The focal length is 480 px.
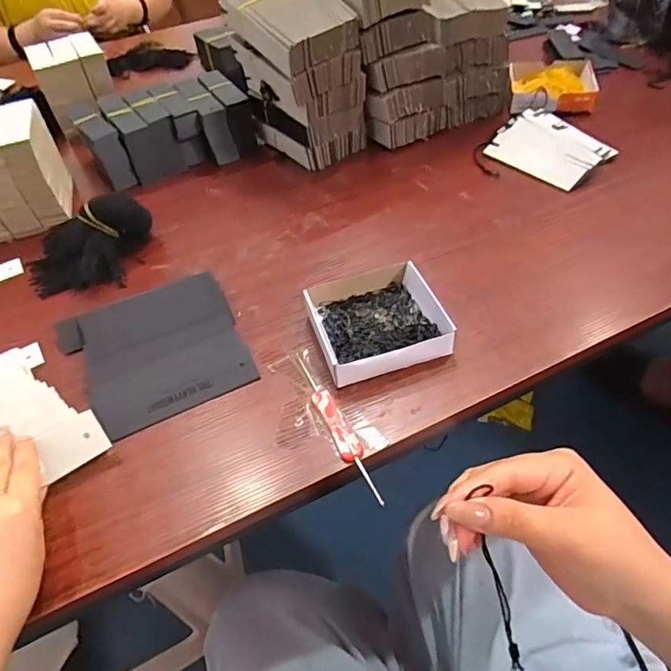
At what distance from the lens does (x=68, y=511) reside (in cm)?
33.9

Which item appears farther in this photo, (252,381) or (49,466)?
(252,381)

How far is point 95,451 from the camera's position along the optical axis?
0.356 m

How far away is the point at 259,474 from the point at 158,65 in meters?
0.957

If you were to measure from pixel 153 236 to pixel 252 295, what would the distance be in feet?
0.579

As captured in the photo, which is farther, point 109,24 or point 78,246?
point 109,24

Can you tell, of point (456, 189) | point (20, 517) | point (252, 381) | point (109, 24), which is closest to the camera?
point (20, 517)

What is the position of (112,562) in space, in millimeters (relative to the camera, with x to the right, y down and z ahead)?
(-145, 147, 313)

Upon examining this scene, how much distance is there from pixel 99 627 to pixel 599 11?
1.407 m

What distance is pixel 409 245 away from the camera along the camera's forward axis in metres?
0.527

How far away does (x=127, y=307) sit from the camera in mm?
448

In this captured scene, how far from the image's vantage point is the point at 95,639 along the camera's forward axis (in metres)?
0.831

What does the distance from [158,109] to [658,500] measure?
1.326m

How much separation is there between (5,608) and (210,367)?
0.204m

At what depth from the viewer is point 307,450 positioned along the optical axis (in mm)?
357

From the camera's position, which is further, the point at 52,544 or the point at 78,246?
the point at 78,246

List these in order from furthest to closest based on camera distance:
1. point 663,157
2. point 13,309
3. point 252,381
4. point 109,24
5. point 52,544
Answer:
point 109,24 > point 663,157 > point 13,309 > point 252,381 > point 52,544

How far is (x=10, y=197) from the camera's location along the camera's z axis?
0.567 m

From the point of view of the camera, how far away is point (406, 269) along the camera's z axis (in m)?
0.452

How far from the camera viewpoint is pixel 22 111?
59.0cm

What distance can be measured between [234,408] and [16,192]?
40.4 centimetres

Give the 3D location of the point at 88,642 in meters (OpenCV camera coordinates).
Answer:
(-0.421, 0.523, 0.823)

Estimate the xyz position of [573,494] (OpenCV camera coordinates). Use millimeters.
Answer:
(117, 78, 237)
